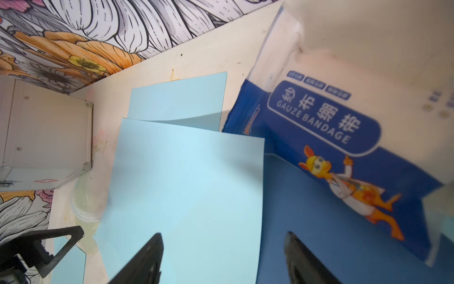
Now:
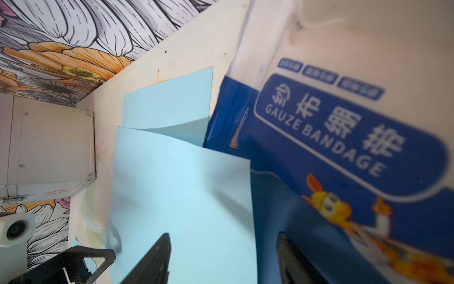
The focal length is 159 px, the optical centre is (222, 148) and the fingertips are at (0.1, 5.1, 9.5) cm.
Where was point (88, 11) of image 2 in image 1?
[116, 12]
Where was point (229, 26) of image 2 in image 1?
[243, 42]
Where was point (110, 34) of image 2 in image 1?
[130, 33]
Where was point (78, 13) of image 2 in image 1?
[106, 12]
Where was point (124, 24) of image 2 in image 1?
[145, 26]
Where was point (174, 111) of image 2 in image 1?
[187, 106]
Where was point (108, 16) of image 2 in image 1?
[133, 18]
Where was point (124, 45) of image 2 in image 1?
[140, 44]
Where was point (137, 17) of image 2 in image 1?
[159, 23]
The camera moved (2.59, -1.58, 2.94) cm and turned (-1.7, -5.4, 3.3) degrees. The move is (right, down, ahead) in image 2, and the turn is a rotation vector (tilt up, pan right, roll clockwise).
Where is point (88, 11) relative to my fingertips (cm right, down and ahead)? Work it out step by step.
Match in image 1: (116, 12)
Lens distortion: small
Corrected for the turn = (116, 12) rotated by (1.7, 5.4, -3.3) degrees = (127, 18)
Shift in x = 127 - 88 = 39 px
Pixels from centre = 127 - 222 = -95 px
Depth = (focal length * move right - pixels from centre * move ahead) / shift = (159 * 2.59 - (-95) * 2.94) / 39 = (411.81 - (-279.3)) / 39 = 691.11 / 39 = 17.7 cm
Right of the camera ≈ -14.9 cm
Down from the camera ≈ -14.2 cm
From the fingertips = (right, down, depth) - fingertips = (-14.9, -14.2, 17.7) - (0.1, 5.1, 9.5) = (-15.0, -19.3, 8.2) cm
Between the fingers? no
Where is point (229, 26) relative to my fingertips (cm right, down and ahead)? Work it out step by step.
Match in image 1: (243, 42)
Lens distortion: small
Corrected for the turn = (243, 42) rotated by (1.7, 5.4, -3.3) degrees = (253, 32)
Shift in x = 253 - 229 = 24 px
Pixels from centre = 253 - 222 = 31 px
Depth = (focal length * move right - pixels from centre * move ahead) / shift = (159 * 2.59 - 31 * 2.94) / 24 = (411.81 - 91.14) / 24 = 320.67 / 24 = 13.4 cm
Right of the camera ≈ 0.6 cm
Down from the camera ≈ -9.6 cm
From the fingertips = (right, down, depth) - fingertips = (0.6, -9.6, 13.4) - (0.1, 5.1, 9.5) = (0.5, -14.7, 3.9) cm
Between the fingers? no
